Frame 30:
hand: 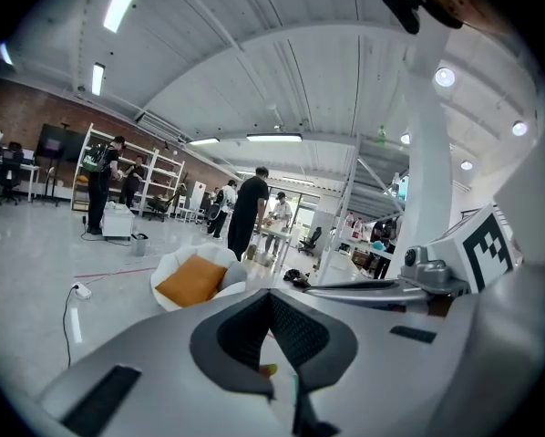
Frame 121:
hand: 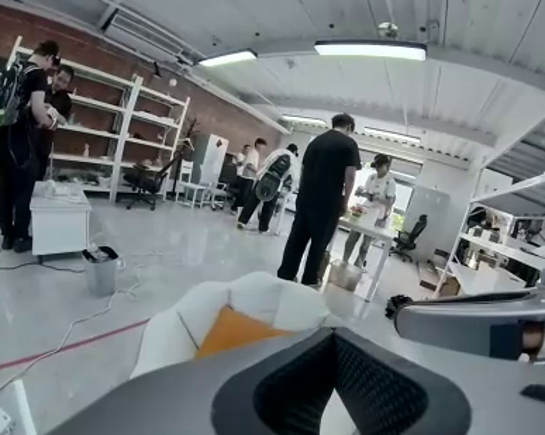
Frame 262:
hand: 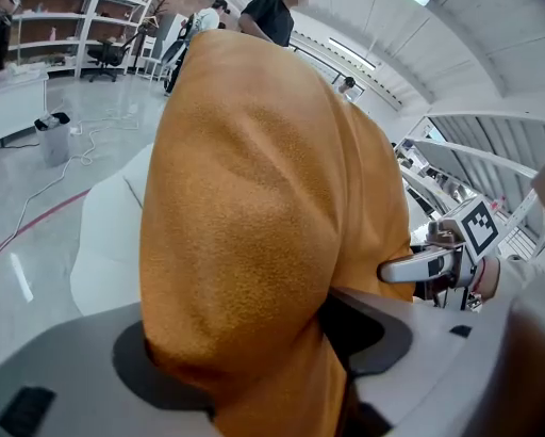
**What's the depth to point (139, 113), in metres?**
approx. 1.27m

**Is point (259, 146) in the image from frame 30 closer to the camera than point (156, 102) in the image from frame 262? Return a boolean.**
false

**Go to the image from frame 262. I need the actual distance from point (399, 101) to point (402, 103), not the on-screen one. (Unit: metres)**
approx. 0.10m

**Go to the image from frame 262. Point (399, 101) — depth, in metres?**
approx. 3.45m

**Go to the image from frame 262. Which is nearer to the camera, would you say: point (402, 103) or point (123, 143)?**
point (123, 143)

